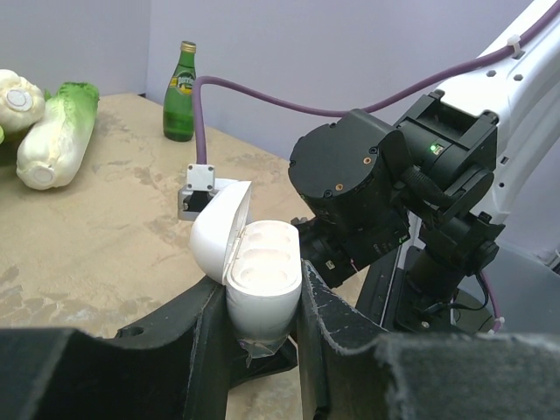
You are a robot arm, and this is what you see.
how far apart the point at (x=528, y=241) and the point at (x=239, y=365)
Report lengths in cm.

About 66.5 cm, straight-line.

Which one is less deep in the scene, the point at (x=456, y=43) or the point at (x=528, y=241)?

The point at (x=456, y=43) is nearer.

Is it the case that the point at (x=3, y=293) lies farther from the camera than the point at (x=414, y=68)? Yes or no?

No

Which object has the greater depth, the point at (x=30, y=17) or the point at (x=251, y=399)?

The point at (x=30, y=17) is farther.

